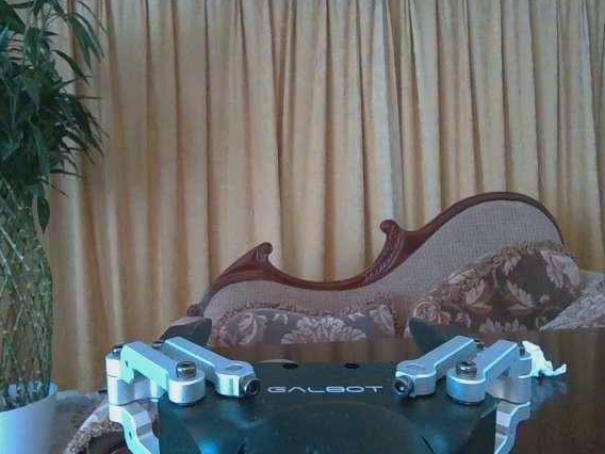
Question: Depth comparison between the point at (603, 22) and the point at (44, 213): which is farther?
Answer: the point at (603, 22)

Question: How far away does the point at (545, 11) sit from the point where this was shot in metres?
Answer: approx. 2.5m

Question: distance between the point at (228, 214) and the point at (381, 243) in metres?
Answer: approx. 0.9m

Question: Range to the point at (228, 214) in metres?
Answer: approx. 2.4m

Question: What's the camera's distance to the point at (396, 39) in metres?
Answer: approx. 2.4m

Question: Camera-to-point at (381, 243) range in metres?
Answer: approx. 2.4m

